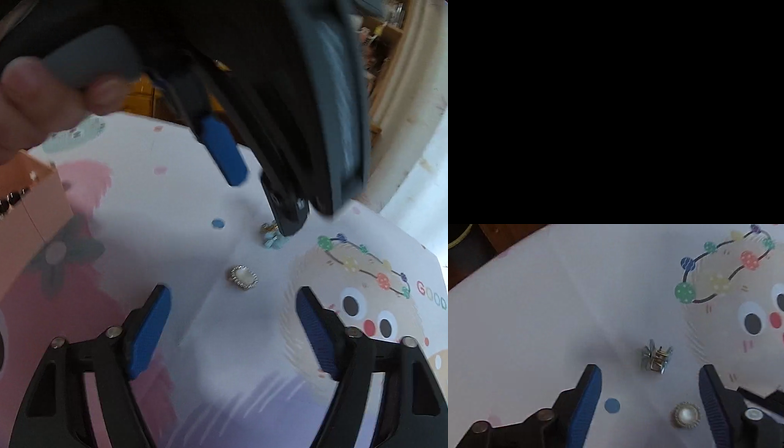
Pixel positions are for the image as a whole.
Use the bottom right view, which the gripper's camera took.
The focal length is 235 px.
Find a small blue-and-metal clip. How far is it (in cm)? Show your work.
Location: (656, 358)
Edges: (642, 352), (668, 362)
Span in pixels = √((668 - 642)² + (362 - 352)²) = 28 px
Physical span ≈ 2.1 cm
Depth = focal length · physical span / span in pixels = 235 · 2.1 / 28 = 17.6 cm
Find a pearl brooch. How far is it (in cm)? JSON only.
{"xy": [687, 415], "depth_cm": 16.3}
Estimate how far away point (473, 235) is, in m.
0.647
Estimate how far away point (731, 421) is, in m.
0.075
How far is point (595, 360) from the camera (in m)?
0.165
